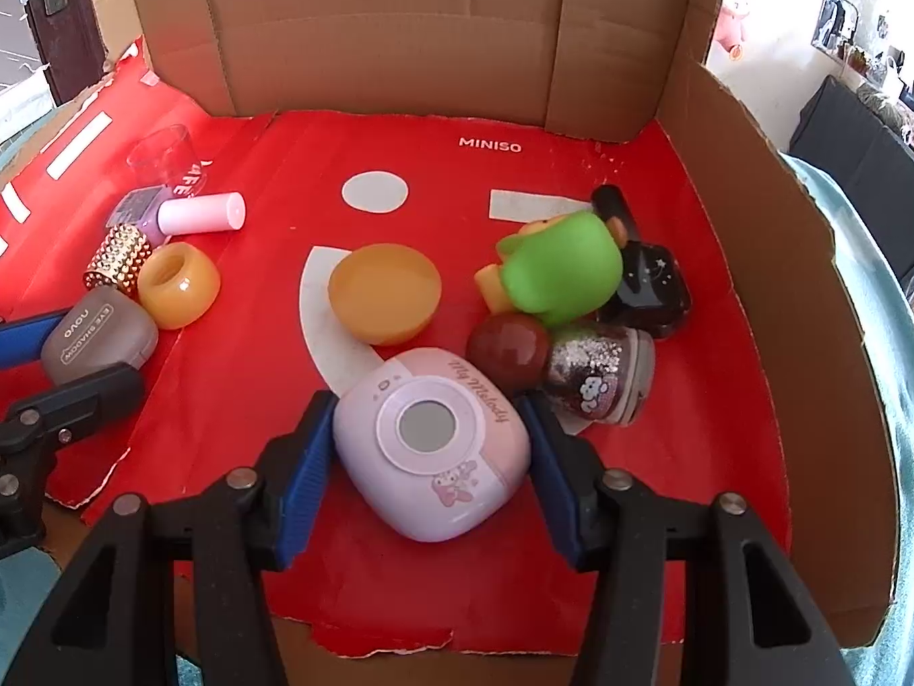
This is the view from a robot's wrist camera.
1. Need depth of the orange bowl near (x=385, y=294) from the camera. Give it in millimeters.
134
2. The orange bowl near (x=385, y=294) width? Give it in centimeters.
3.8
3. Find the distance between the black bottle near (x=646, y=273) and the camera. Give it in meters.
0.137
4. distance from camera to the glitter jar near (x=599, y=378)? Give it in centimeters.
10.7
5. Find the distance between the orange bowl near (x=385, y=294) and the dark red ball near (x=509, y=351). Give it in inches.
1.7
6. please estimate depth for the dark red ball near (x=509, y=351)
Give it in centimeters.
11.8
